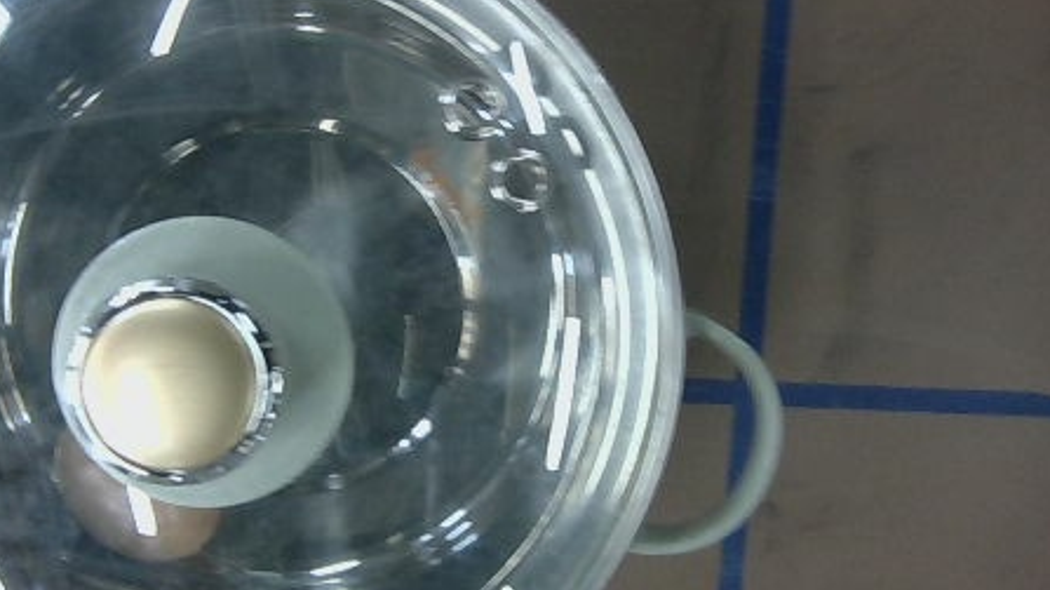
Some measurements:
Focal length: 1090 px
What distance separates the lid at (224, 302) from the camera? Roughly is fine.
22cm.
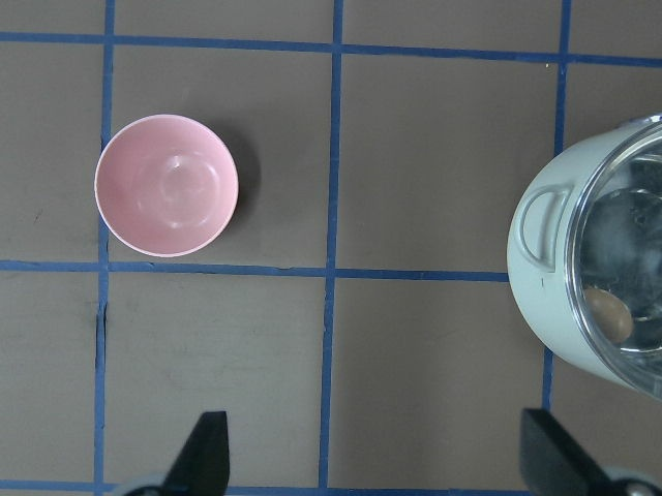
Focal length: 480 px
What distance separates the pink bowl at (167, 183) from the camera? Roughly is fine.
50cm.
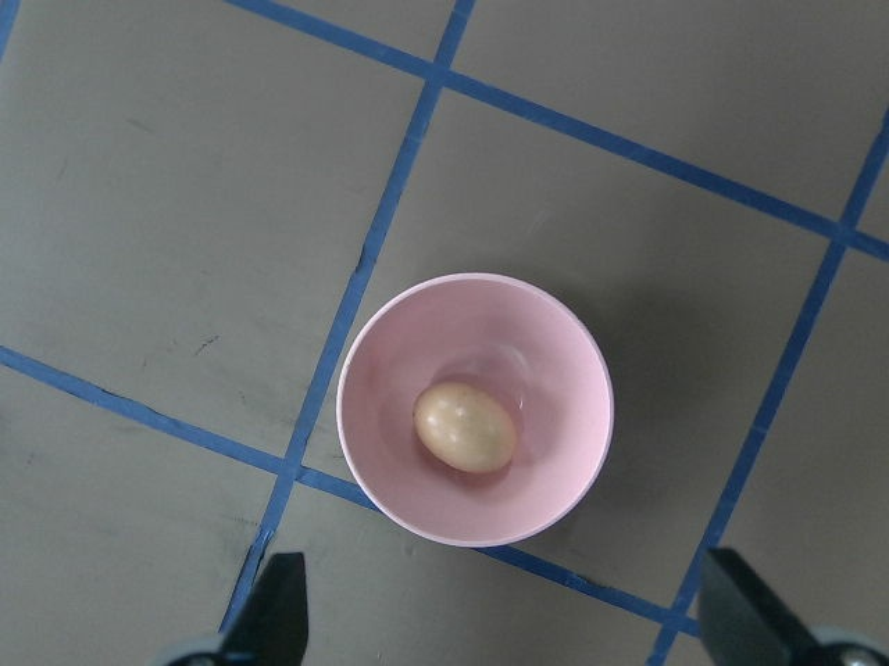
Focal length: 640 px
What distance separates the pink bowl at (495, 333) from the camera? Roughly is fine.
35cm.
